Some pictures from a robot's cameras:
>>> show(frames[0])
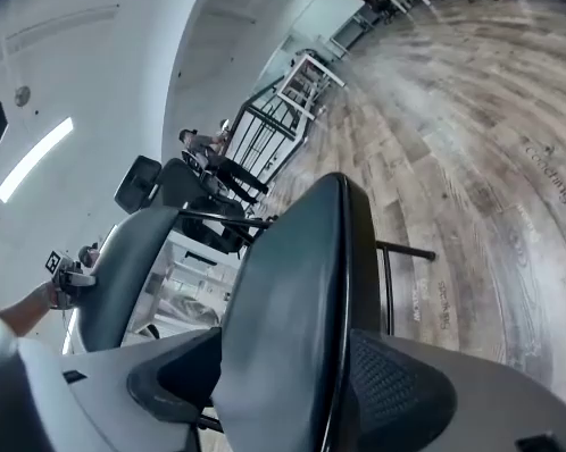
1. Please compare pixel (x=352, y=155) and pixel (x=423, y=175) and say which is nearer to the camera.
pixel (x=423, y=175)
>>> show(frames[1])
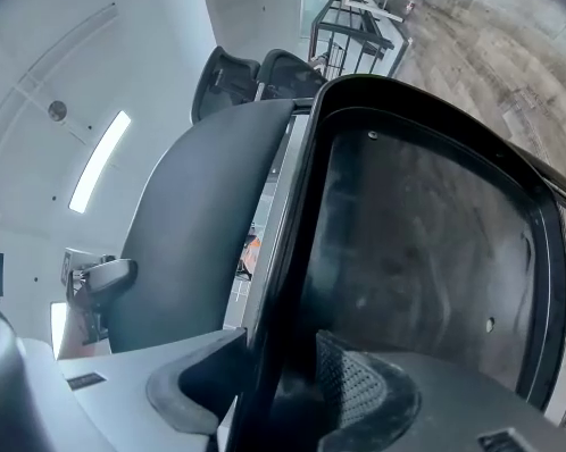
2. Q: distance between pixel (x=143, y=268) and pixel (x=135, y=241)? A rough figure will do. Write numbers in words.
forty-three millimetres
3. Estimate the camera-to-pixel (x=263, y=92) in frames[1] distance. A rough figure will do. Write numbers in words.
four hundred seventy-seven millimetres
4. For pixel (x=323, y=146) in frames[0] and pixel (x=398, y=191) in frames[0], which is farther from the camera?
pixel (x=323, y=146) in frames[0]
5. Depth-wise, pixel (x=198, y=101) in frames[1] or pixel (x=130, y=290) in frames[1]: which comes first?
pixel (x=130, y=290) in frames[1]
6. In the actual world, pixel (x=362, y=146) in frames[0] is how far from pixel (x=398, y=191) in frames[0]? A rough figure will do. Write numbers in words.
five hundred forty millimetres
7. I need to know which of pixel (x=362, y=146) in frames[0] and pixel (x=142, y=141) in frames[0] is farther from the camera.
pixel (x=142, y=141) in frames[0]
